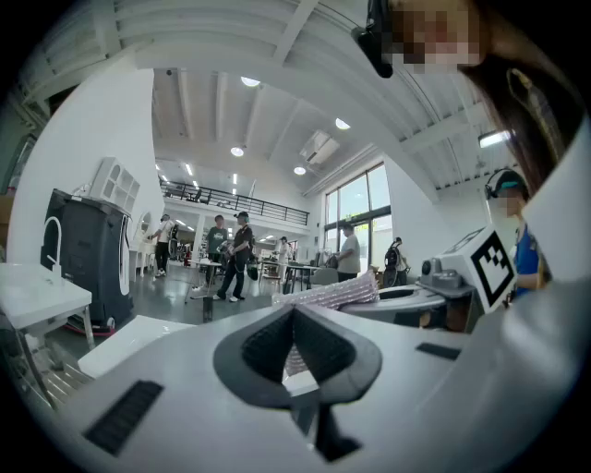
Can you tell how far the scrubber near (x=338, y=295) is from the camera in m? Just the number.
0.14
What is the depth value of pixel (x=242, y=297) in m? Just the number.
2.36
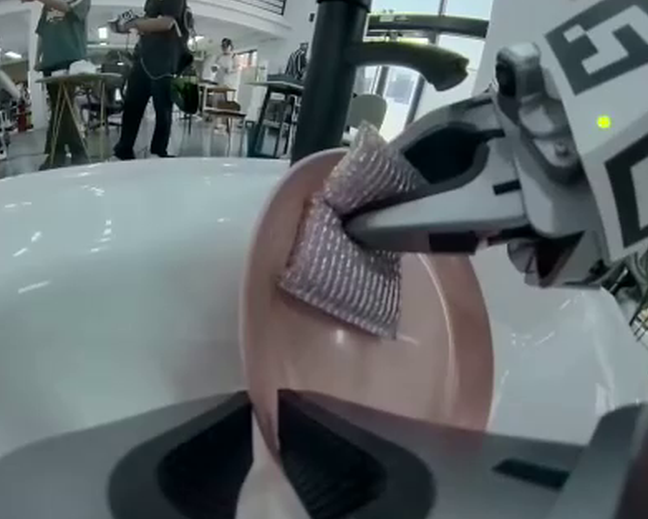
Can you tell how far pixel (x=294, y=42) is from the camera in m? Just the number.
4.67
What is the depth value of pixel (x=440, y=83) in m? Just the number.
0.14
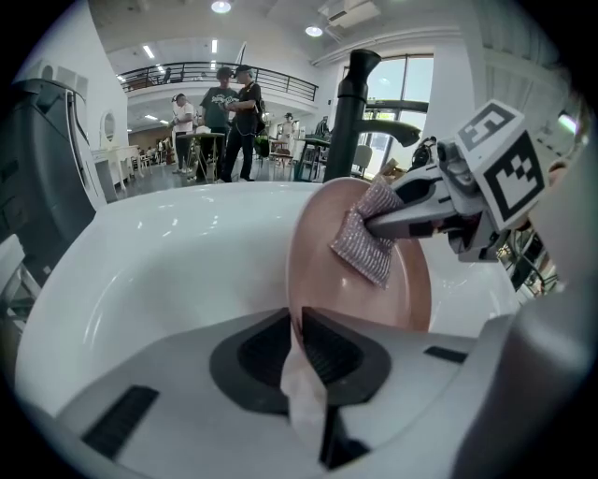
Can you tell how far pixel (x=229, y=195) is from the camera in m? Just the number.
0.17
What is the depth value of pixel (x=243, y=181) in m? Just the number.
1.85
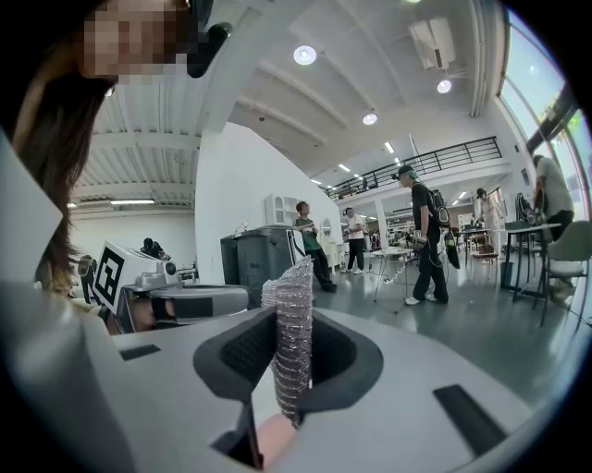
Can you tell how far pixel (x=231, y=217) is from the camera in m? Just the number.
2.18
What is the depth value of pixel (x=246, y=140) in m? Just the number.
2.54
